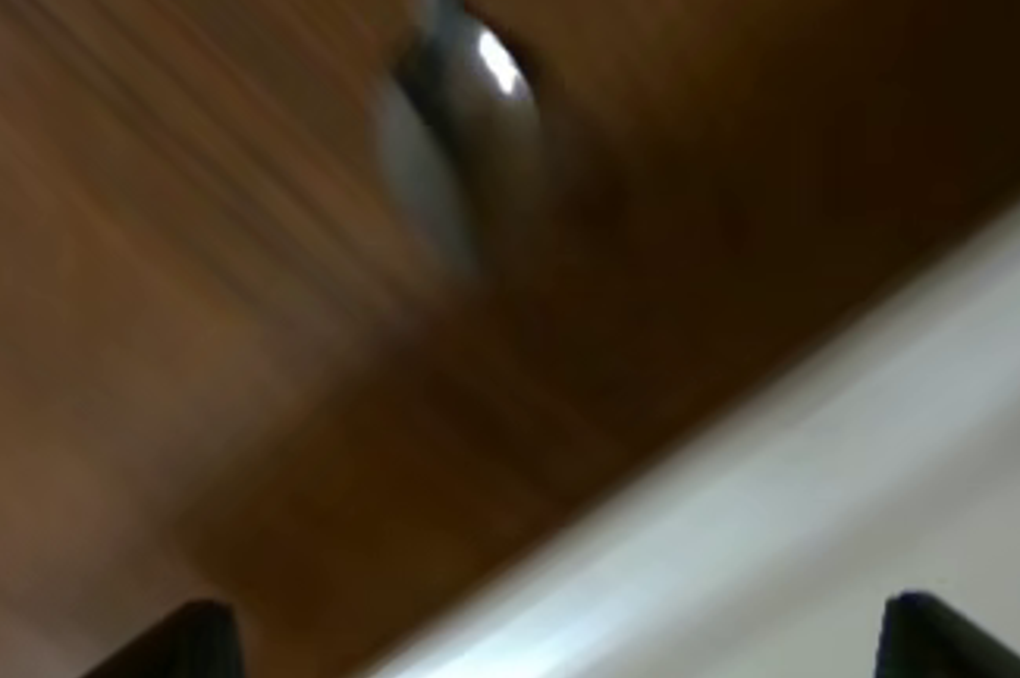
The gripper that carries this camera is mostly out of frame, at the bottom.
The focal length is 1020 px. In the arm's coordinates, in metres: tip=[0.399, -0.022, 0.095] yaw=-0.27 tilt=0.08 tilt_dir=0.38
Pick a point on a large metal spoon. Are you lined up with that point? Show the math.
Large metal spoon: pixel (456, 105)
Spot straight below the gripper: (531, 250)
Error right in the picture: about -0.013 m
Error up in the picture: about 0.028 m
Picture right, in the arm's axes = (cos(yaw), sin(yaw)) = (cos(-0.27), sin(-0.27)) = (0.964, -0.267)
Picture up, in the arm's axes = (-sin(yaw), cos(yaw)) = (0.267, 0.964)
Move = error right * picture right + error up * picture up = -0.013 * (0.964, -0.267) + 0.028 * (0.267, 0.964) = (-0.005, 0.030) m
New position = tip + move = (0.399, -0.022) + (-0.005, 0.030) = (0.394, 0.008) m
Length of the move = sqrt((-0.005)^2 + 0.030^2) = 0.030 m
Lined up (within 0.02 m)? 0.030 >= 0.02, so no
